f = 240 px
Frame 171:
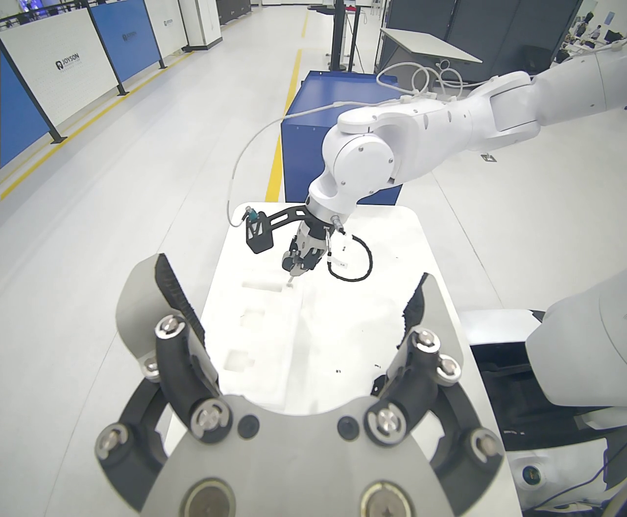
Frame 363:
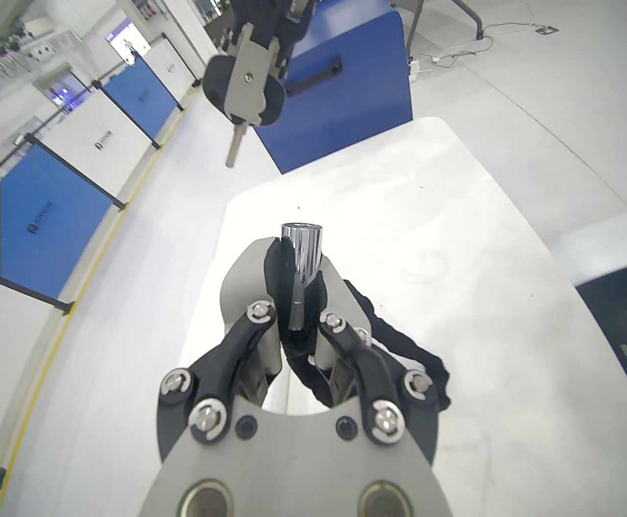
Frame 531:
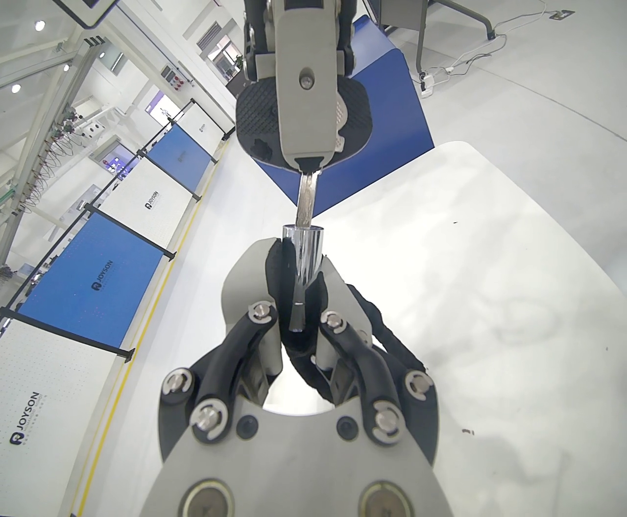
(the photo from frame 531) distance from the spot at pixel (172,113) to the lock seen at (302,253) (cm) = 650
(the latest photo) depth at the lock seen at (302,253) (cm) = 10
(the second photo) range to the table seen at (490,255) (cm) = 32
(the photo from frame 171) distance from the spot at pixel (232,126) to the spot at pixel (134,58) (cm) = 262
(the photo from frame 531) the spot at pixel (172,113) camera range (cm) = 496
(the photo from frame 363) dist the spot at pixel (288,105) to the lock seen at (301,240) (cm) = 61
